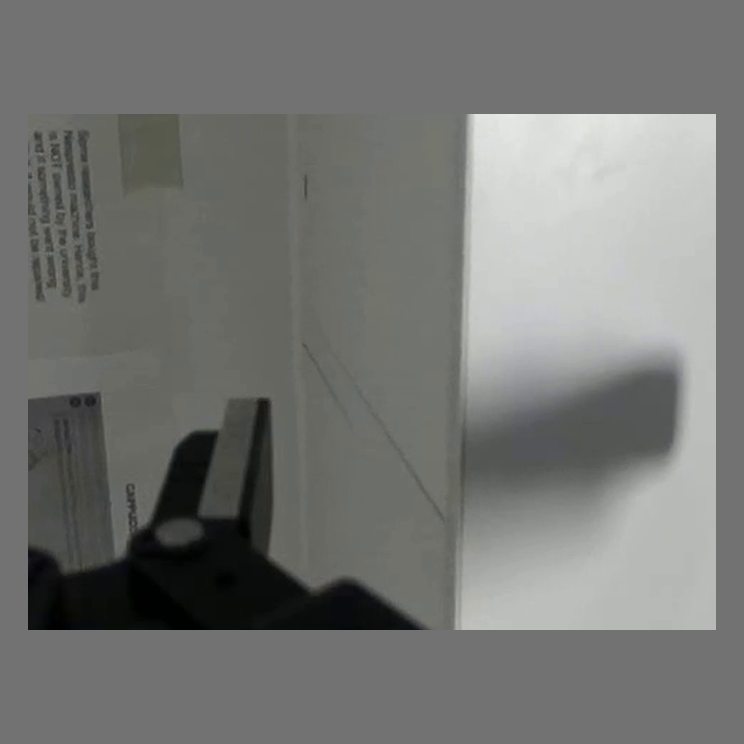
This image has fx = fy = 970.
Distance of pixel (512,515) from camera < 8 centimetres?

No.

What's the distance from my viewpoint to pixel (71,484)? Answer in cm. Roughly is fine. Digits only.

46

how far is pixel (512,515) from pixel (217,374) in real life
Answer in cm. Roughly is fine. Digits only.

30

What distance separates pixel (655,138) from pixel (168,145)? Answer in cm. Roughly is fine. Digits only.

30

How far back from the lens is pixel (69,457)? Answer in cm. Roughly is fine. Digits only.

45

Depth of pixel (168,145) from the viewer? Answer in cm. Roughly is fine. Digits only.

42

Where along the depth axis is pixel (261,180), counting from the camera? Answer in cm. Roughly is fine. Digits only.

43

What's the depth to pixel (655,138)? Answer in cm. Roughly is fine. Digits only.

16

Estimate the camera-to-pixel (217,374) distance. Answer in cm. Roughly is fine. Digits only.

46

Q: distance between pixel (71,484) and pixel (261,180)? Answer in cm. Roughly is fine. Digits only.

17

